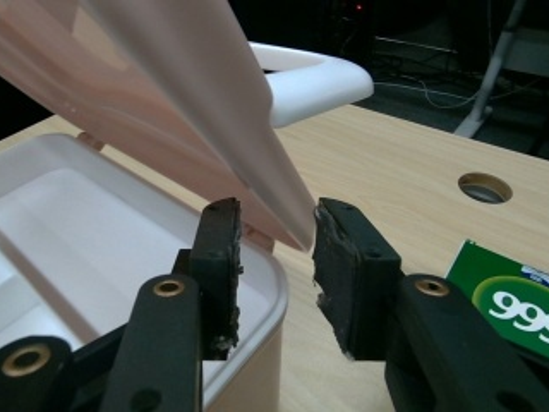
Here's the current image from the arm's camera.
(1) distance camera the small green packet at (534, 309)
Solution: 8.2 inches.
(2) The spot at (440, 258) or the spot at (397, 369), farther from camera?
Solution: The spot at (440, 258).
(3) does the camera sit more than 9 inches from the spot at (416, 172)
True or false?
Solution: True.
(4) How far into the scene is the spot at (482, 270), counting from the camera?
Solution: 9.0 inches.
(5) Depth to the spot at (160, 290), please.
Solution: 2.7 inches.
(6) Say the depth of the spot at (470, 114).
Solution: 63.5 inches.
